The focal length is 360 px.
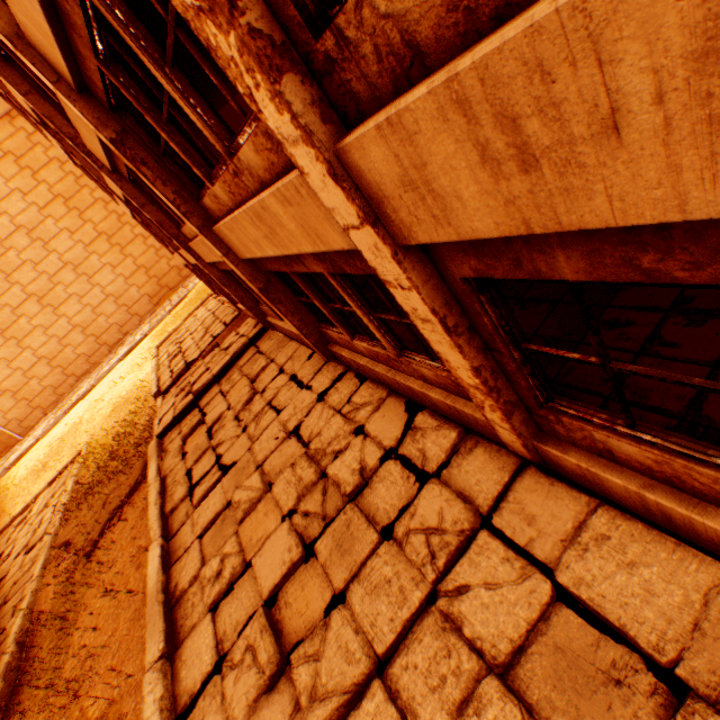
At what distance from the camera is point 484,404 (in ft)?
11.1

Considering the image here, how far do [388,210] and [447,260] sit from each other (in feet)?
1.67

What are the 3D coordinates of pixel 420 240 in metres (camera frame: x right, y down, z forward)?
(0.35, -0.69, 2.09)

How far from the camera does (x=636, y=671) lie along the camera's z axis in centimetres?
242

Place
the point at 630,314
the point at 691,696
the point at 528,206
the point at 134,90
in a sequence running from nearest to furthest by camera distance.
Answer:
the point at 528,206 → the point at 691,696 → the point at 630,314 → the point at 134,90

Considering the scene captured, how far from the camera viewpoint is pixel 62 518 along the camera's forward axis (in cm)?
1309

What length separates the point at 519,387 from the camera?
3059 mm

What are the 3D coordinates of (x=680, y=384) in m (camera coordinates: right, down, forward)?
(1.68, 0.13, 1.89)

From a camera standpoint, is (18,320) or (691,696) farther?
(18,320)

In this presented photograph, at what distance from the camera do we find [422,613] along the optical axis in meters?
3.47

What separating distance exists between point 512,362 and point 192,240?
9.77 meters

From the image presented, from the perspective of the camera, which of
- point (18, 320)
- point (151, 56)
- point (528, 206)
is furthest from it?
point (18, 320)

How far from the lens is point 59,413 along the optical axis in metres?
27.7

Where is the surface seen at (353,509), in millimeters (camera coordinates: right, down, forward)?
(-81, 1955, 4723)

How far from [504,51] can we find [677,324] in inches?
138

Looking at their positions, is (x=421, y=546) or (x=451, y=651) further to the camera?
(x=421, y=546)

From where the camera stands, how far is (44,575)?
1129 centimetres

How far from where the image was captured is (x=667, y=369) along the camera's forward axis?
3.17 m

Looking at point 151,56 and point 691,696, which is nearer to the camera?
point 691,696

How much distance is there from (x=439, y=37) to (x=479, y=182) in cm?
50

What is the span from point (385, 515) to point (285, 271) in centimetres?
374

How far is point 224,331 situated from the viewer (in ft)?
53.5

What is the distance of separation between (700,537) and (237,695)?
4.70 meters
